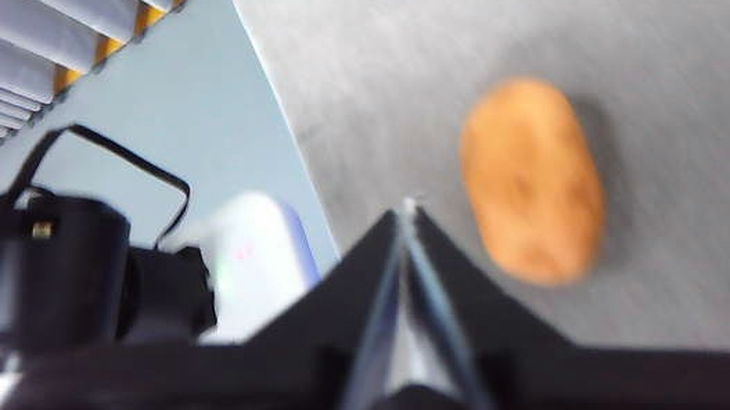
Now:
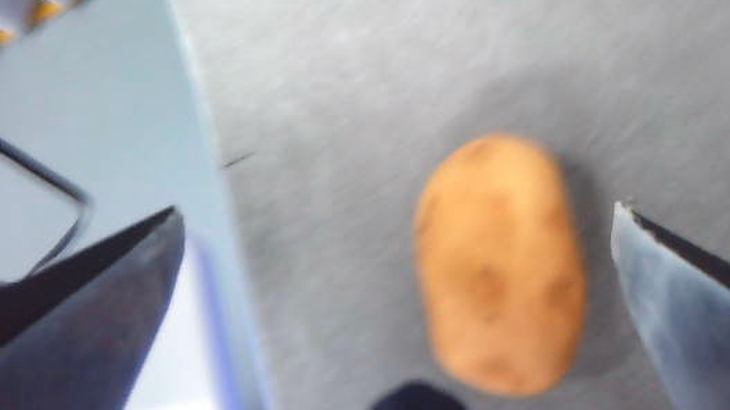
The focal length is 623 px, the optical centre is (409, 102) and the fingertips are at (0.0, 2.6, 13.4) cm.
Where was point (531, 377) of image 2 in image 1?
[564, 260]
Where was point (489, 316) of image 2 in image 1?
[524, 217]
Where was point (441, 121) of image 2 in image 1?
[473, 80]
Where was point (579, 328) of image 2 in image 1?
[599, 221]
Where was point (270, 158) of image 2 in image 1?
[336, 129]
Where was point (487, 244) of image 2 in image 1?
[516, 160]
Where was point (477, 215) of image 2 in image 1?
[506, 139]
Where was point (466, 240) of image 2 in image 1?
[499, 159]
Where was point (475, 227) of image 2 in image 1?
[505, 149]
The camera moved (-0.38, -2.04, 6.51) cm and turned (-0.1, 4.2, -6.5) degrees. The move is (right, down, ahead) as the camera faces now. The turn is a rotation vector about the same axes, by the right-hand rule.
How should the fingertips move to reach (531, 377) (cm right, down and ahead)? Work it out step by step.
Match in image 1: (564, 260)
Lens distortion: small
Corrected for the turn = (564, 260) rotated by (0.1, -4.2, 6.5) degrees = (498, 270)
Parallax in y = 270 − 377 = -107 px
Pixels from centre = 270 − 102 = 168 px
Depth = (focal length × move down − pixels from centre × move ahead) ÷ parallax = (623 × (-2.04) − 168 × 6.51) ÷ (-107) = (-1270.92 − 1093.68) ÷ (-107) = -2364.6 ÷ (-107) = 22.1 cm
Right of the camera = (x − centre x) × depth ÷ focal length = (531 − 409) × 22.1 ÷ 623 = 4.3 cm
Down from the camera = (y − centre y) × depth ÷ focal length = (377 − 102) × 22.1 ÷ 623 = 9.8 cm
From the fingertips = (right, down, depth) − fingertips = (4.3, 9.8, 22.1) − (0.0, 2.6, 13.4) = (4.3, 7.2, 8.7) cm
Is that point where the fingertips would close? no
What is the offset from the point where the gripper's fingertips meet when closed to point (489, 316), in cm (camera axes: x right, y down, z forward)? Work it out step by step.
Match in image 1: (524, 217)
Lens distortion: small
Corrected for the turn = (524, 217) rotated by (0.1, -4.2, 6.5) degrees = (464, 224)
Parallax in y = 224 − 316 = -92 px
Pixels from centre = 224 − 102 = 122 px
Depth = (focal length × move down − pixels from centre × move ahead) ÷ parallax = (623 × (-2.04) − 122 × 6.51) ÷ (-92) = (-1270.92 − 794.22) ÷ (-92) = -2065.14 ÷ (-92) = 22.4 cm
Right of the camera = (x − centre x) × depth ÷ focal length = (489 − 409) × 22.4 ÷ 623 = 2.9 cm
Down from the camera = (y − centre y) × depth ÷ focal length = (316 − 102) × 22.4 ÷ 623 = 7.7 cm
From the fingertips = (right, down, depth) − fingertips = (2.9, 7.7, 22.4) − (0.0, 2.6, 13.4) = (2.9, 5.1, 9.0) cm
Is that point where the fingertips would close? no
